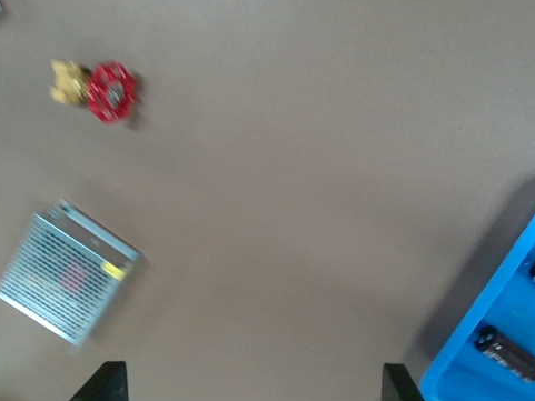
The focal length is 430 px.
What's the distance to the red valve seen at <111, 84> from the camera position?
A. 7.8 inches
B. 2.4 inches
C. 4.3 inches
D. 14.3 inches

D

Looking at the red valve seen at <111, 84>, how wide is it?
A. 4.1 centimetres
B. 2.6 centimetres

A

